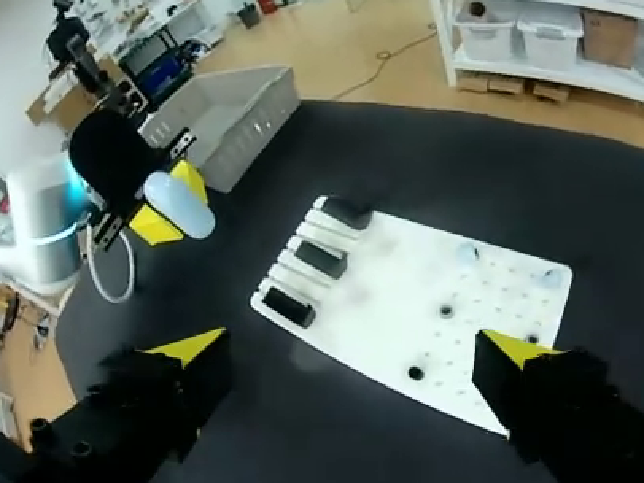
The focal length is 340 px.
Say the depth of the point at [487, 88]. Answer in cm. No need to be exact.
141 cm

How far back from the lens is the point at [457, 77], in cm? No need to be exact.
150 cm

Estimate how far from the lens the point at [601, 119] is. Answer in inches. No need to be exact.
41 in

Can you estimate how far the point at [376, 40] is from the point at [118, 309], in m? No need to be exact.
2.35 m

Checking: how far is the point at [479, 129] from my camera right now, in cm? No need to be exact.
38 cm

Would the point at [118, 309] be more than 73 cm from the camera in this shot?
Nope

